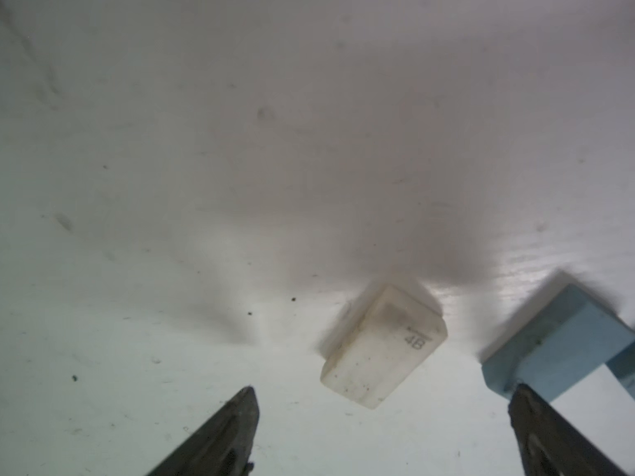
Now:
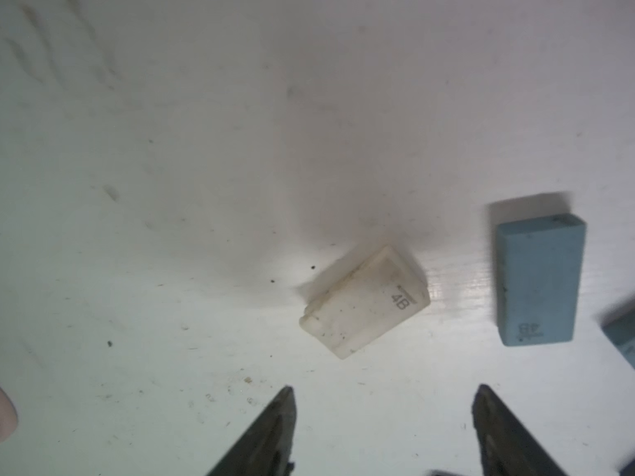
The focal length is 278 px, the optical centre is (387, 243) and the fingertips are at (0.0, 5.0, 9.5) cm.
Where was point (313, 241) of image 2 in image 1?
[300, 278]
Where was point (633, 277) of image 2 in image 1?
out of view
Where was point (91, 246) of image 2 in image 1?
[45, 278]
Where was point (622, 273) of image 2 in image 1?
[624, 304]
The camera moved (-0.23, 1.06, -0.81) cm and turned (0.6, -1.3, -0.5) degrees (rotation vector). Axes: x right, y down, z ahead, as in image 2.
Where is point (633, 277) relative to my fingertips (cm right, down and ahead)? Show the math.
Same point in image 1: out of view, so can't triangulate
Depth by eye ≈ 9.8 cm
Right of the camera = (x - centre x) * depth / focal length = (633 - 387) * 9.8 / 278 = 8.7 cm
Down from the camera = (y - centre y) * depth / focal length = (277 - 243) * 9.8 / 278 = 1.2 cm
From the fingertips = (right, down, depth) - fingertips = (8.7, 1.2, 9.8) - (0.0, 5.0, 9.5) = (8.7, -3.8, 0.3) cm
Between the fingers? no
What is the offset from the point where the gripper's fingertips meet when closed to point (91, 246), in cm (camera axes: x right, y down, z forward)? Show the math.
Same point in image 1: (45, 278)
Lens distortion: small
With the camera's turn undone = (45, 278) rotated by (-0.6, 1.3, 0.5) degrees = (60, 277)
Disparity in x = 60 - 91 = -31 px
Pixels from centre = 60 - 387 = -327 px
Depth = (focal length * move right - pixels from centre * move ahead) / disparity = (278 * (-0.23) - (-327) * (-0.81)) / (-31) = (-63.94 - 264.87) / (-31) = -328.81 / (-31) = 10.6 cm
Right of the camera = (x - centre x) * depth / focal length = (91 - 387) * 10.6 / 278 = -11.3 cm
Down from the camera = (y - centre y) * depth / focal length = (246 - 243) * 10.6 / 278 = 0.1 cm
From the fingertips = (right, down, depth) - fingertips = (-11.3, 0.1, 10.6) - (0.0, 5.0, 9.5) = (-11.3, -4.9, 1.1) cm
Between the fingers? no
